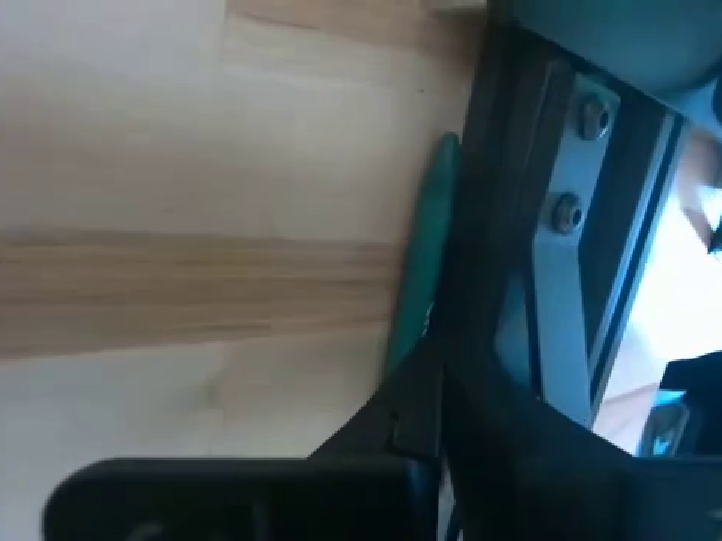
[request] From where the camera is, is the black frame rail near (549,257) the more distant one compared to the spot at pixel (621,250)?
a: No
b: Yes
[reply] a
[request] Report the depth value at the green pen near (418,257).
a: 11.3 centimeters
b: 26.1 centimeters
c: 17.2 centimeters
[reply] a
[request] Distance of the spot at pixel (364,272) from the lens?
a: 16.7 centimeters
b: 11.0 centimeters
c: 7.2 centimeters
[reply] b
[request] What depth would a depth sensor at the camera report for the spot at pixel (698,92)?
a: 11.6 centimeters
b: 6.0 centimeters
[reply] a
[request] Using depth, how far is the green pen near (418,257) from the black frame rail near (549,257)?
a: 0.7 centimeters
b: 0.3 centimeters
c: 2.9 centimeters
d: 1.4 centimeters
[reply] c
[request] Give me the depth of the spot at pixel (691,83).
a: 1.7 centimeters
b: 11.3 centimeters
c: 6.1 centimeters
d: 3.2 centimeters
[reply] b
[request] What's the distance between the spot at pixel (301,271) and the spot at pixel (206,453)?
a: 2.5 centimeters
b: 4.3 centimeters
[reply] b
